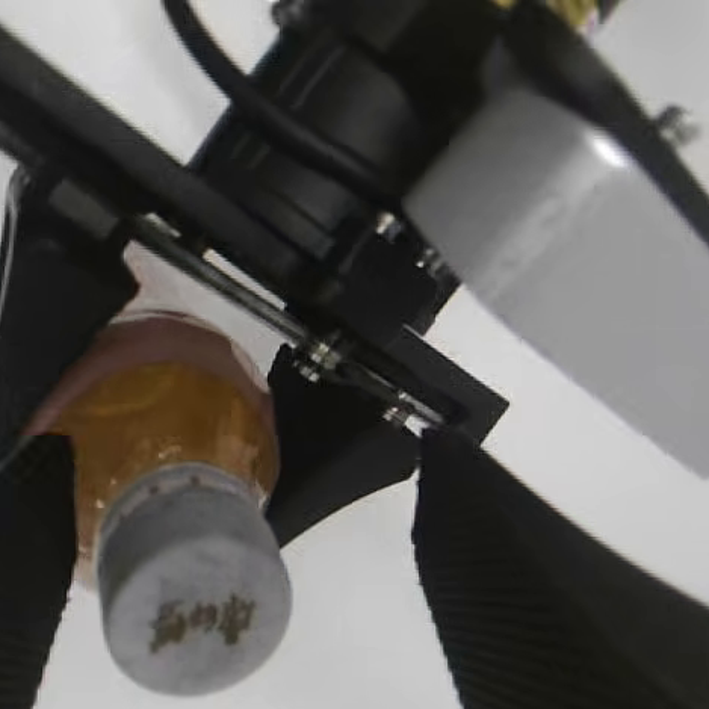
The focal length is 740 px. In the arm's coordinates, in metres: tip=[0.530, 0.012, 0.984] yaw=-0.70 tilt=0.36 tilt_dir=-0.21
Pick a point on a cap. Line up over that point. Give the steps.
Cap: at (195, 584)
Spot straight below the gripper: (252, 490)
Gap right in the picture ~ -0.014 m
Gap up in the picture ~ -0.004 m
Picture right, in the arm's axes = (cos(yaw), sin(yaw)) = (cos(-0.70), sin(-0.70)) = (0.765, -0.644)
Picture up, in the arm's axes = (-sin(yaw), cos(yaw)) = (0.644, 0.765)
Move = gap right * picture right + gap up * picture up = -0.014 * (0.765, -0.644) + (-0.004) * (0.644, 0.765) = (-0.013, 0.006) m
New position = tip + move = (0.530, 0.012) + (-0.013, 0.006) = (0.517, 0.018) m
Length of the move = sqrt((-0.013)**2 + 0.006**2) = 0.014 m
Lined up before moving (within 0.02 m)? 0.014 < 0.02, so yes
